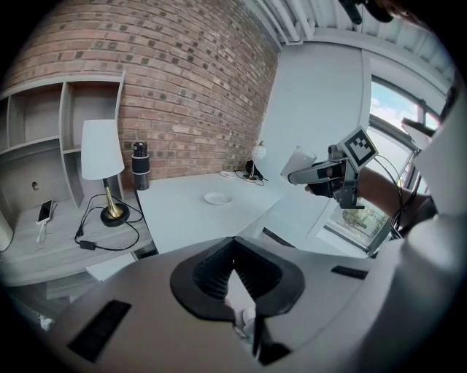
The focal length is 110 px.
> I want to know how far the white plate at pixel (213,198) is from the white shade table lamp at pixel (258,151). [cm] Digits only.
57.8
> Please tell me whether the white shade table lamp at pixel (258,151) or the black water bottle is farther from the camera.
white shade table lamp
